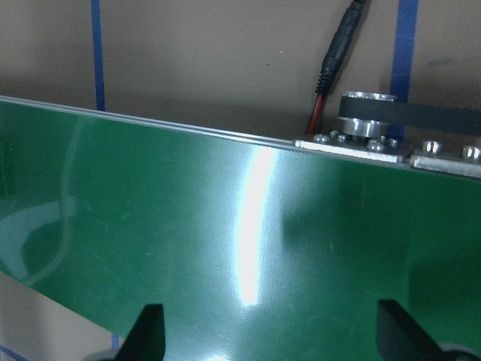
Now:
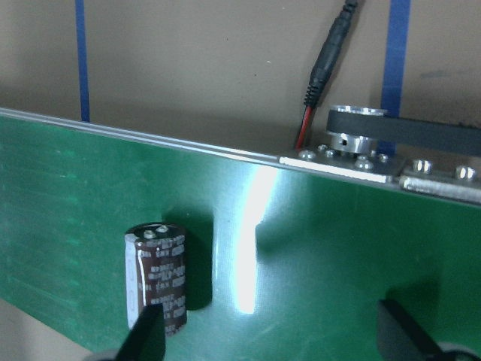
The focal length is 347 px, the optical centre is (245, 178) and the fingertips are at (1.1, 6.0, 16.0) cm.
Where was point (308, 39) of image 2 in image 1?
[320, 29]
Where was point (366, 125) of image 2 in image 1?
[377, 110]
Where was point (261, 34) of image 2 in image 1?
[273, 25]
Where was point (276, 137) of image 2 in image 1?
[288, 124]
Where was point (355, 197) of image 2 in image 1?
[367, 177]
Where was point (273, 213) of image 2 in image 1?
[288, 196]
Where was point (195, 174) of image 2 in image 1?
[209, 159]
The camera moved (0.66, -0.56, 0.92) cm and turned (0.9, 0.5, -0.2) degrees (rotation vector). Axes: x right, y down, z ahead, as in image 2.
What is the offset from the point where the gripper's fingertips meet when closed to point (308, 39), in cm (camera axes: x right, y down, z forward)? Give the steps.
Match in image 1: (320, 29)
Lens distortion: small
With the camera's turn undone = (320, 29) rotated by (-0.9, -0.5, 0.2) degrees = (317, 36)
Disparity in x = 317 - 308 = 9 px, too small to triangulate
Depth by eye ~ 20.8 cm
Right of the camera = (x - centre x) * depth / focal length = (308 - 245) * 20.8 / 347 = 3.8 cm
Down from the camera = (y - centre y) * depth / focal length = (39 - 178) * 20.8 / 347 = -8.3 cm
Offset = (right, down, depth) - fingertips = (3.8, -8.3, 20.8) - (1.1, 6.0, 16.0) = (2.7, -14.3, 4.8) cm
Between the fingers? no
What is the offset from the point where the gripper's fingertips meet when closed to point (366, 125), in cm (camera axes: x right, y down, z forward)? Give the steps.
Match in image 1: (377, 110)
Lens distortion: small
With the camera's turn undone = (377, 110) rotated by (-0.9, -0.5, 0.2) degrees = (373, 116)
Disparity in y = 116 - 125 = -9 px, too small to triangulate
Depth by eye ~ 15.5 cm
Right of the camera = (x - centre x) * depth / focal length = (366 - 245) * 15.5 / 347 = 5.4 cm
Down from the camera = (y - centre y) * depth / focal length = (125 - 178) * 15.5 / 347 = -2.4 cm
Offset = (right, down, depth) - fingertips = (5.4, -2.4, 15.5) - (1.1, 6.0, 16.0) = (4.3, -8.4, -0.5) cm
Between the fingers? no
